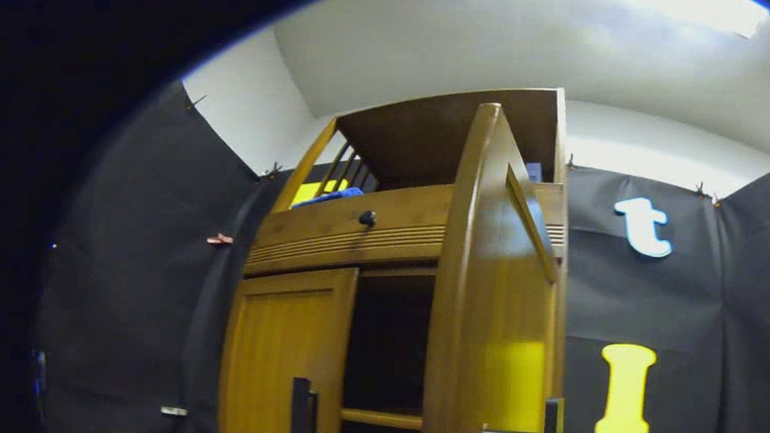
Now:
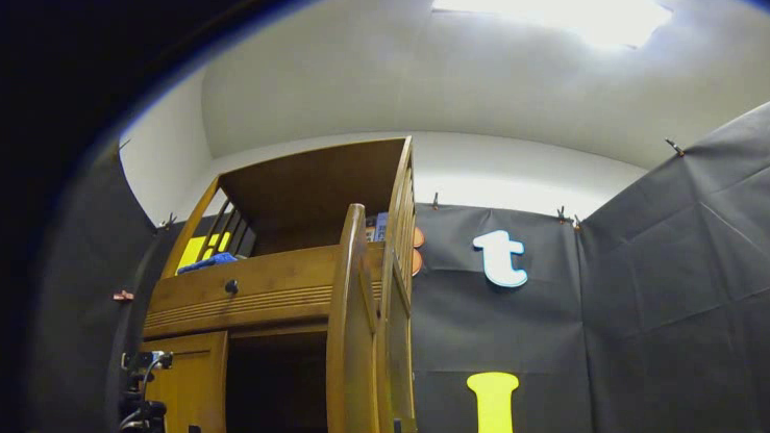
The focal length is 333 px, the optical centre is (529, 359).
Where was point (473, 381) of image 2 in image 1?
[609, 351]
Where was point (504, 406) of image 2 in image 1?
[638, 382]
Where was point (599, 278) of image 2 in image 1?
[744, 260]
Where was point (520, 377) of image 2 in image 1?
[657, 353]
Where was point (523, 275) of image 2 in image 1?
[667, 246]
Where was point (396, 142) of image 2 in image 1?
[547, 92]
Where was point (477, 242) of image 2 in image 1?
[619, 206]
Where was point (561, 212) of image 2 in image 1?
[700, 188]
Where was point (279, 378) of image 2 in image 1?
[401, 329]
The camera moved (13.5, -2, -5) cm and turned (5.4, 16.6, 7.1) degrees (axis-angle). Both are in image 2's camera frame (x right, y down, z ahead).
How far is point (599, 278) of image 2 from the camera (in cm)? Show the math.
In image 1: (744, 260)
Lens distortion: too large to triangulate
Estimated depth ≈ 121.3 cm
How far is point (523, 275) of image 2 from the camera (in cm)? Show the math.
In image 1: (667, 246)
Lens distortion: too large to triangulate
Estimated depth ≈ 124.4 cm
